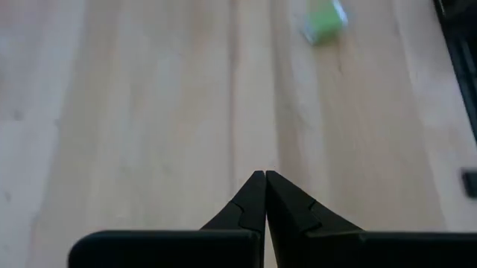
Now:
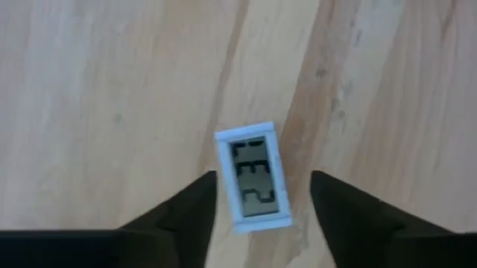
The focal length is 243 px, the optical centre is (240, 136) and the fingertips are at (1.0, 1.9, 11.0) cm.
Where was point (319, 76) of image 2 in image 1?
[287, 109]
